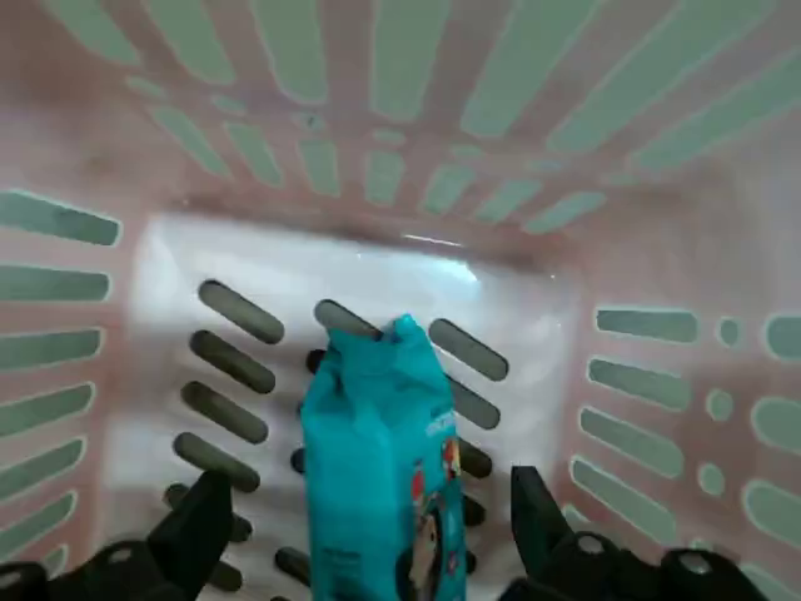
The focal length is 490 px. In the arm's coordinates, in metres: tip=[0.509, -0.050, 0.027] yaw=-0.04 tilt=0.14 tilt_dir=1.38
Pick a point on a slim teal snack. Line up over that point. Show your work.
Slim teal snack: at (374, 482)
Where the gripper would land: (375, 472)
Gap right in the image ≈ 0.002 m
Gap up in the image ≈ 0.006 m (as if seen from straight overhead; perspective puts the point's pixel below the landing spot)
Image right, in the arm's axes = (cos(yaw), sin(yaw)) = (cos(-0.04), sin(-0.04)) = (0.999, -0.040)
Image up, in the arm's axes = (-sin(yaw), cos(yaw)) = (0.040, 0.999)
Move = gap right × image right + gap up × image up = 0.002 × (0.999, -0.040) + 0.006 × (0.040, 0.999) = (0.002, 0.006) m
Goal = tip + move = (0.509, -0.050) + (0.002, 0.006) = (0.511, -0.044) m
Distance to move = √(0.002² + 0.006²) = 0.006 m
Lined up before moving (within 0.02 m)? 0.006 < 0.02, so yes
